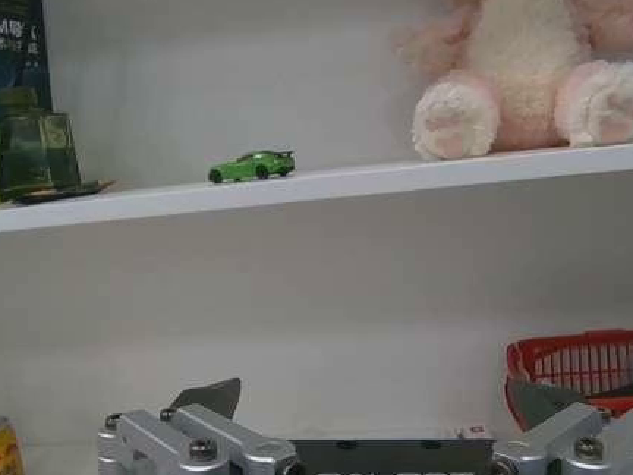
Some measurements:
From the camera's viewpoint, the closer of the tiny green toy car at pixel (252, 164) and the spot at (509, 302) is the tiny green toy car at pixel (252, 164).
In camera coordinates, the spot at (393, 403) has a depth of 728 millimeters.
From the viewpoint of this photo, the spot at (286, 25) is 673 millimeters away.
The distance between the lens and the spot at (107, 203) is 486 millimeters.
